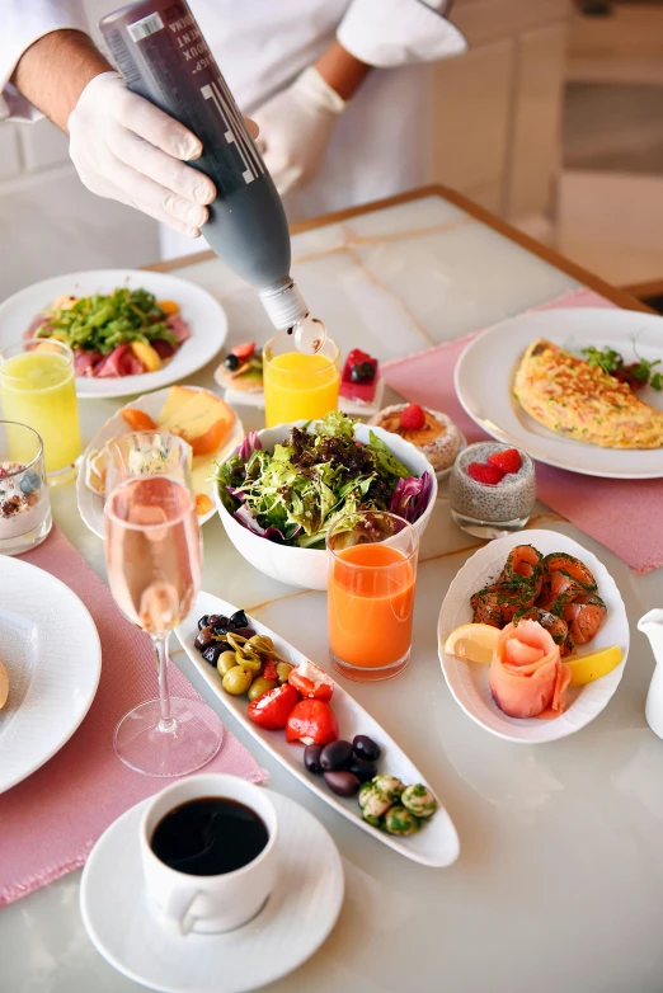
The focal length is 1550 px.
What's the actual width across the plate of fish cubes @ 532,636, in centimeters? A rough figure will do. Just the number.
12
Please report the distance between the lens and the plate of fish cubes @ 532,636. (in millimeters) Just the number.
995
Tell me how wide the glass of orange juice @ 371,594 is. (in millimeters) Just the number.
56
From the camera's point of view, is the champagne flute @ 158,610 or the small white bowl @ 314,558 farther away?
small white bowl
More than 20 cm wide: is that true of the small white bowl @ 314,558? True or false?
false
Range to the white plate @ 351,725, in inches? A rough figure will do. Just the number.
39
